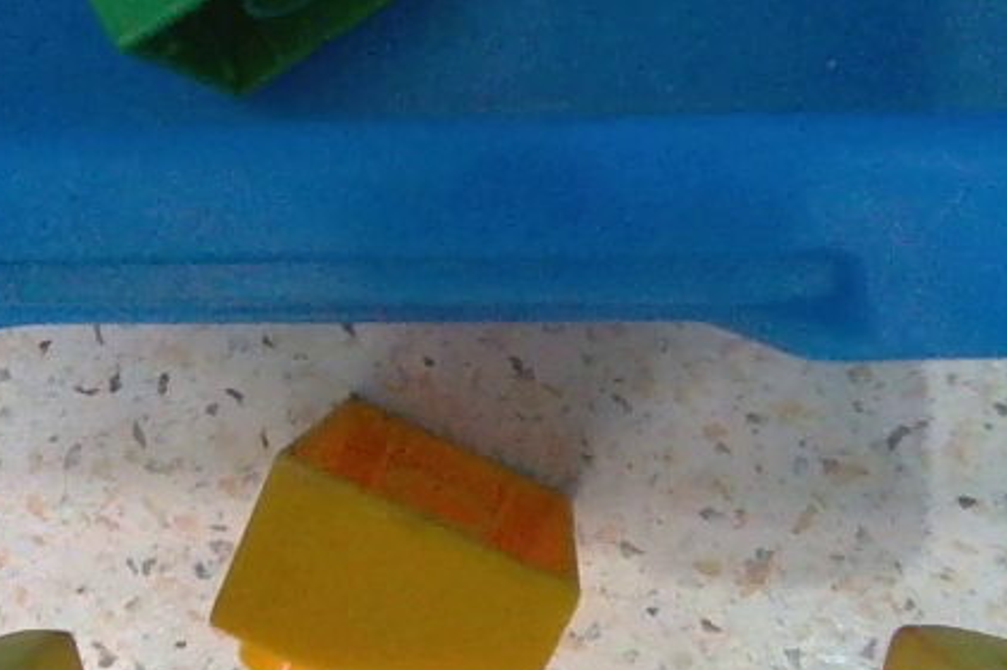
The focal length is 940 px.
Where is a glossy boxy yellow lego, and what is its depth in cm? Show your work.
Position in the image: (397, 573)
Edge pixels: (254, 508), (552, 652)
Apparent size = √((552 - 254)² + (652 - 508)²) = 331 px
Physical size ≈ 3.2 cm
Depth = focal length · physical size / apparent size = 940 · 3.2 / 331 = 9.1 cm
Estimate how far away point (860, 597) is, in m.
0.116
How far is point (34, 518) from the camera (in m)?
0.124
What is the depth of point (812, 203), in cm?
5.7
